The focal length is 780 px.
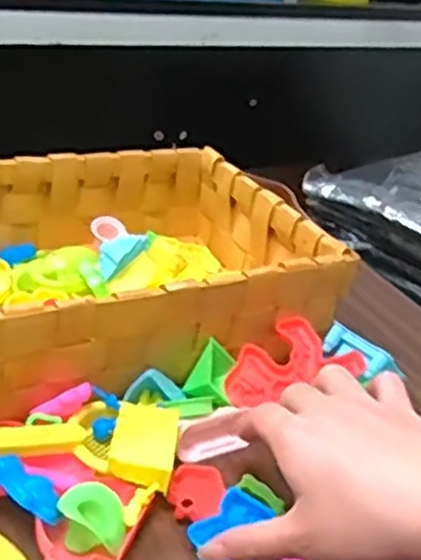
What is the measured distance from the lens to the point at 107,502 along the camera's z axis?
44.5cm

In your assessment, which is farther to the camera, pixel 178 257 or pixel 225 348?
pixel 178 257

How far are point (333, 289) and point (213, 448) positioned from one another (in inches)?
6.06

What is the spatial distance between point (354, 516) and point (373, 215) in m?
0.813

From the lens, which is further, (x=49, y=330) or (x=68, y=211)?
(x=68, y=211)

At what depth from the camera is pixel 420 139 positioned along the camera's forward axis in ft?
6.130

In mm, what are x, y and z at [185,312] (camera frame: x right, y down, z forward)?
(-17, 22, 526)

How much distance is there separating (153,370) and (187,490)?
95mm

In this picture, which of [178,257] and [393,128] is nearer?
[178,257]

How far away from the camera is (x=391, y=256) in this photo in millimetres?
1146

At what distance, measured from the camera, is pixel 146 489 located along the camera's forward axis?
0.454 meters

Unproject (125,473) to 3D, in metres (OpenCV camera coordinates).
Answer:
(-0.049, 0.111, 0.458)

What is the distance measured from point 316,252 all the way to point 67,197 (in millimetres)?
234

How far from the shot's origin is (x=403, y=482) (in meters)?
0.364

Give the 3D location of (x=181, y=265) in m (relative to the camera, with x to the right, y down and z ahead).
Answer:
(-0.025, -0.013, 0.681)

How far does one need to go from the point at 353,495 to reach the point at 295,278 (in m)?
0.220

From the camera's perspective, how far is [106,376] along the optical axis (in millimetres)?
527

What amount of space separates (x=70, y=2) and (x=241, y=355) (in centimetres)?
81.7

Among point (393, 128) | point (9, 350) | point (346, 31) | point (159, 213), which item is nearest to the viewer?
point (9, 350)

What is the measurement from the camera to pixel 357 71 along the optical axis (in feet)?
5.906

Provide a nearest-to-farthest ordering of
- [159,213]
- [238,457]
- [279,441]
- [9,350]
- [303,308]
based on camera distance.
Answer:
[279,441] → [9,350] → [238,457] → [303,308] → [159,213]

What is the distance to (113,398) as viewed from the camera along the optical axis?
517 millimetres

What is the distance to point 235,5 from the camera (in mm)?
1347
